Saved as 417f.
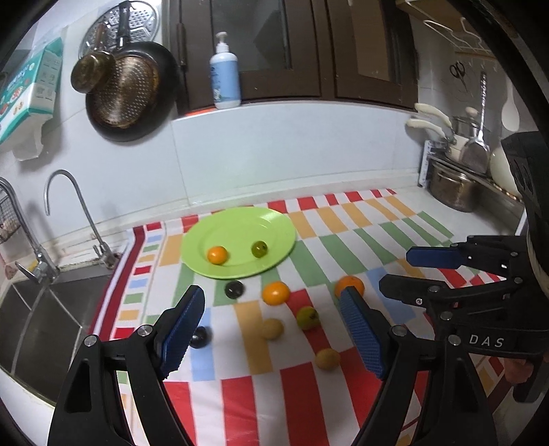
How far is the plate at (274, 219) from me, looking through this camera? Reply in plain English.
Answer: The distance between the lens and the plate at (274, 219) is 43.5 centimeters.
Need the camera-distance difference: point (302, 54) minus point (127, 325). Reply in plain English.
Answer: How much farther point (302, 54) is than point (127, 325) from the camera: 13.9 centimeters.
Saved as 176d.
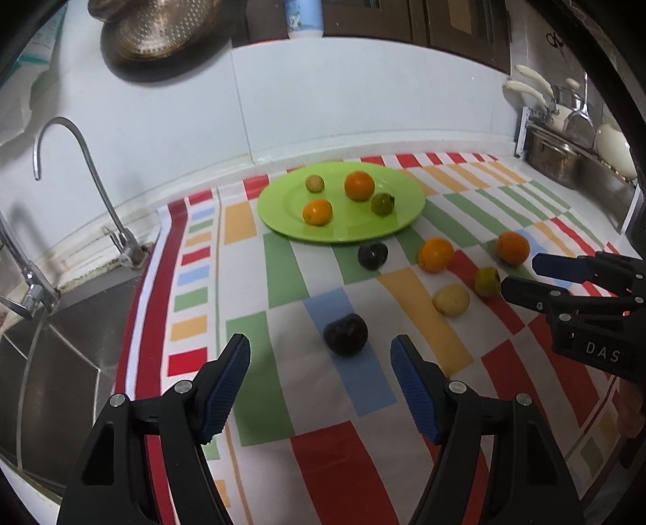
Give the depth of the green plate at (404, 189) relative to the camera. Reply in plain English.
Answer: From the lens, the green plate at (404, 189) is about 31.5 centimeters away.
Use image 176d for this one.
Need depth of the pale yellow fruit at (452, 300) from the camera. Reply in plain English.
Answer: The pale yellow fruit at (452, 300) lies at roughly 17.3 centimeters from the camera.
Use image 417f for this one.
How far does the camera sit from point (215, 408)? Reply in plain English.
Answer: The distance between the lens and point (215, 408) is 16.0 centimeters.
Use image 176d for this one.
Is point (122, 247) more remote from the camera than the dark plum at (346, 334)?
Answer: yep
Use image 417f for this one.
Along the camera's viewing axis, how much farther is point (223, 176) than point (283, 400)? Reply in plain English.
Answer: The distance from the camera to point (223, 176) exceeds that to point (283, 400) by 29.1 centimeters.
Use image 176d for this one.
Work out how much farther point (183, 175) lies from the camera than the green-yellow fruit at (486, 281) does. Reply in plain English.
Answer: From the viewpoint, point (183, 175) is farther than the green-yellow fruit at (486, 281) by approximately 16.4 centimeters.
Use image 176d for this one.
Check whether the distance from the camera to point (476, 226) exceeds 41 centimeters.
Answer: nope
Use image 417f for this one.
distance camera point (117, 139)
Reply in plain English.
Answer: The camera's distance to point (117, 139) comes out to 32.9 centimeters.
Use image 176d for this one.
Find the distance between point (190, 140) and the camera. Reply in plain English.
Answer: The picture puts point (190, 140) at a depth of 31.0 centimeters.
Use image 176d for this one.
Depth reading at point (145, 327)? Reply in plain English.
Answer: The camera is separated from point (145, 327) by 20.4 centimeters.
